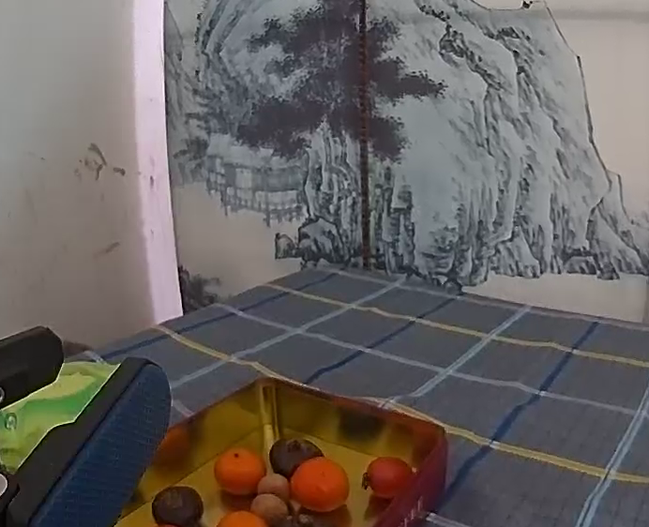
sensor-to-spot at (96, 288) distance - 123 centimetres
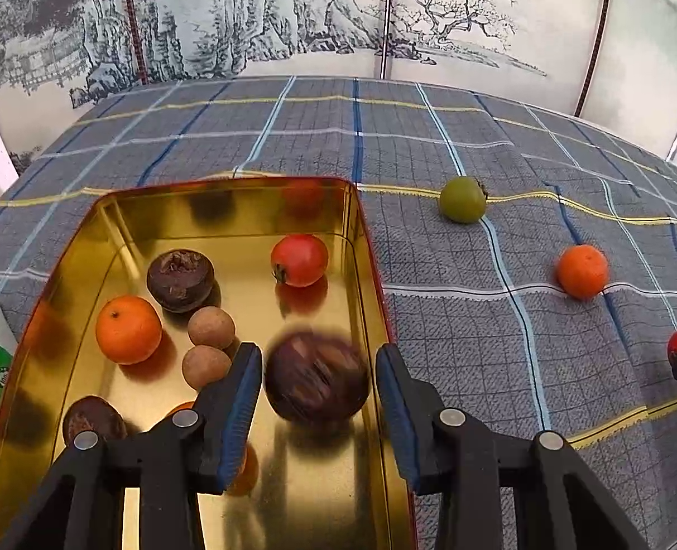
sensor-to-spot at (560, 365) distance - 18 centimetres
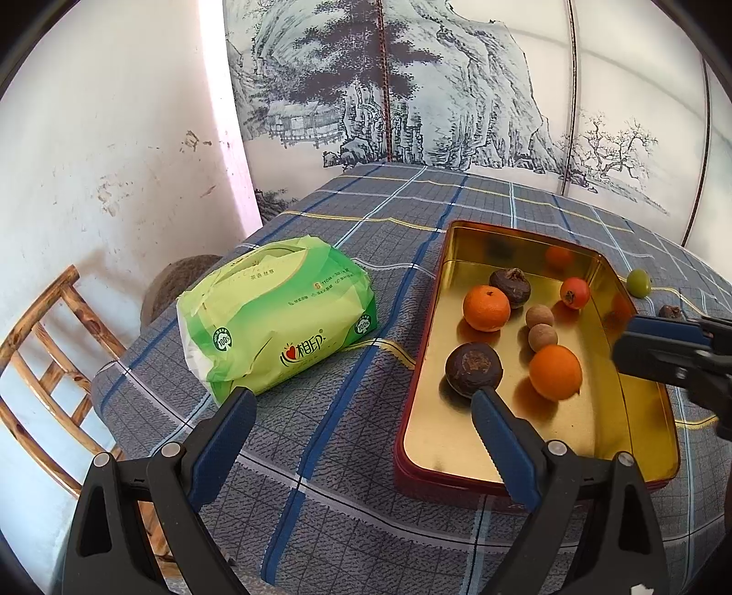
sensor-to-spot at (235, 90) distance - 62 centimetres
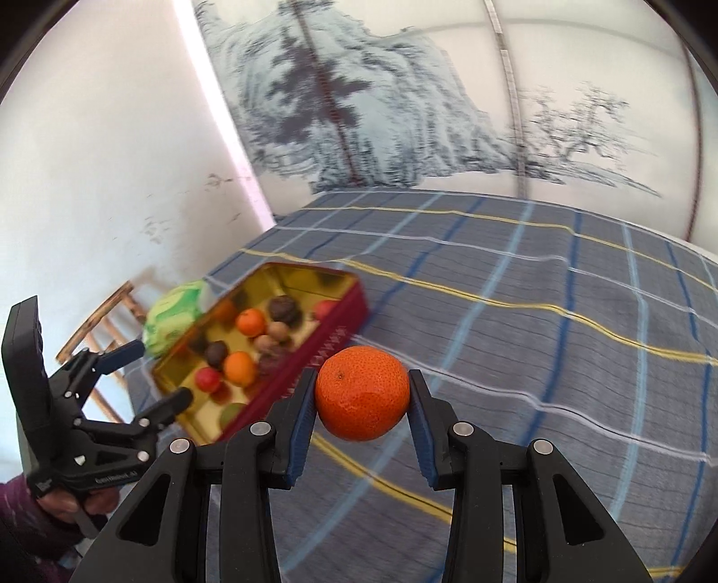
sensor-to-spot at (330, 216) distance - 62 centimetres
